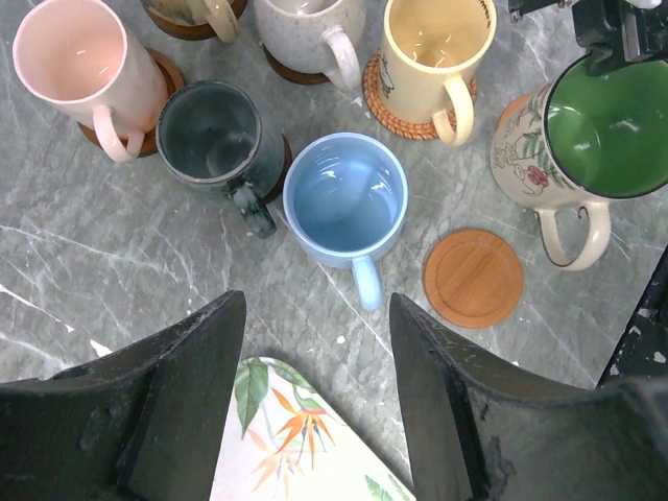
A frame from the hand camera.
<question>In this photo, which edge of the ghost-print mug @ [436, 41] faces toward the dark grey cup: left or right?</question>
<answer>left</answer>
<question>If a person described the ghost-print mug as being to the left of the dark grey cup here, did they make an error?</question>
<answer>yes</answer>
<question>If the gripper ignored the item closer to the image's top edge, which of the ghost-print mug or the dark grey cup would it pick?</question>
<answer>the dark grey cup</answer>
